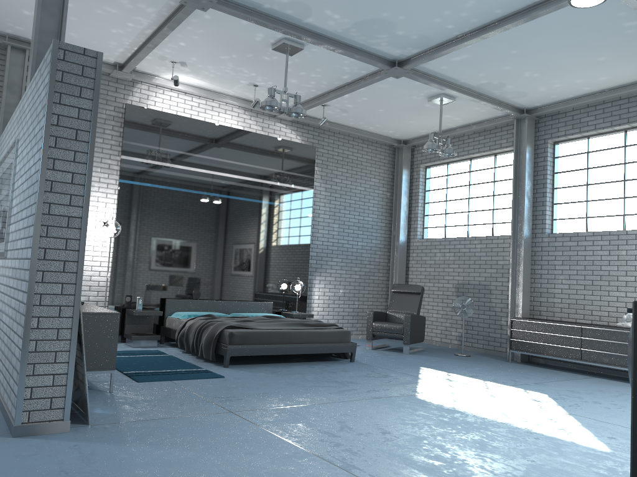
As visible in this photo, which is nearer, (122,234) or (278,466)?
(278,466)

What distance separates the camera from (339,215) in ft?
34.4

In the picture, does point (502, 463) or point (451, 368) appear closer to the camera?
point (502, 463)

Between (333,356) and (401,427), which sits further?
(333,356)

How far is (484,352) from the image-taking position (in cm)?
936

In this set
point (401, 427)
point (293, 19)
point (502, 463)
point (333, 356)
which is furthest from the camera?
point (333, 356)

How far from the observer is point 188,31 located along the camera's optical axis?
6743mm

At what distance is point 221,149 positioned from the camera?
29.4 feet

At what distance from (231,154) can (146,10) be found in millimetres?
3097

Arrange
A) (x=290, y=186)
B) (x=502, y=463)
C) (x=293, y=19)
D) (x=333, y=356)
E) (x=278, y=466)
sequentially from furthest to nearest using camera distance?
(x=290, y=186)
(x=333, y=356)
(x=293, y=19)
(x=502, y=463)
(x=278, y=466)

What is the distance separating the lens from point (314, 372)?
6.40m

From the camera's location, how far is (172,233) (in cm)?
843

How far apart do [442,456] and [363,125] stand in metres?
7.65

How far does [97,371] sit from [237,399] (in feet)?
3.96

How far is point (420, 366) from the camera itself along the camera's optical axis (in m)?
7.36

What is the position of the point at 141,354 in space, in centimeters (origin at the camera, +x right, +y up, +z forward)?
(-220, -145, 687)

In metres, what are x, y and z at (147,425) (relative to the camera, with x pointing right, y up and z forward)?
(-1.17, -1.28, 3.76)

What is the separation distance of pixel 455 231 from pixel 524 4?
5.28 meters

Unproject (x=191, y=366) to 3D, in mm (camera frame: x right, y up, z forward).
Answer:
(-1444, -1452, 6264)

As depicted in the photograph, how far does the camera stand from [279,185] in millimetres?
9557

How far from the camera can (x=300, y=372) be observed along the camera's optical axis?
20.8 ft

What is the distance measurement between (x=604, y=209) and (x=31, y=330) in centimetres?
767

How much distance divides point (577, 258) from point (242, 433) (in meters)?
6.32
